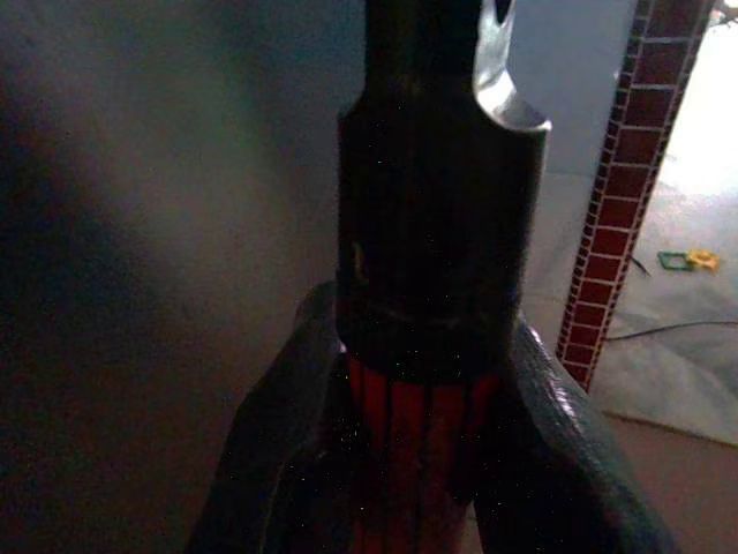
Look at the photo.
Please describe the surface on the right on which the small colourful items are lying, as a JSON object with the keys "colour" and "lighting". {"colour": "pale grey to white", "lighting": "bright towards the top, dimmer lower down"}
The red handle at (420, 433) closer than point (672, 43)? yes
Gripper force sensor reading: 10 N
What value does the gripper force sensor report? The gripper force sensor reports 10 N.
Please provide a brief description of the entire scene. A dark cylindrical object with a red, black-striped section below it is positioned between two dark gripper fingers. The left side is dim and blurred, while a strip of dark red tile-like rectangles with pale lines runs along the right. Beyond the strip, a green item and a yellow item lie on a pale surface near a thin dark cable.
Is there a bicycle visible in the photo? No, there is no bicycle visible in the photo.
